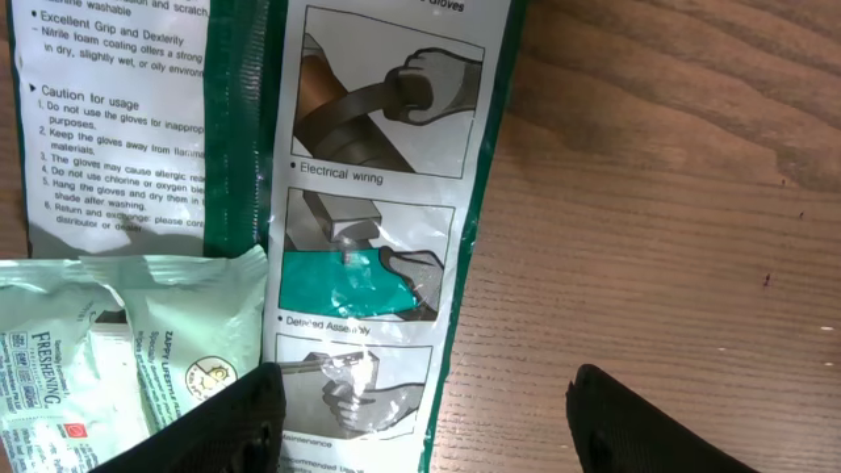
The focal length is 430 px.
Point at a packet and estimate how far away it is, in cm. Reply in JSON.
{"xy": [398, 65], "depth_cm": 11.7}
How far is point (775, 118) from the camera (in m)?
0.144
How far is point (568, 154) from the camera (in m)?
0.141
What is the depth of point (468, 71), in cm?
12.2
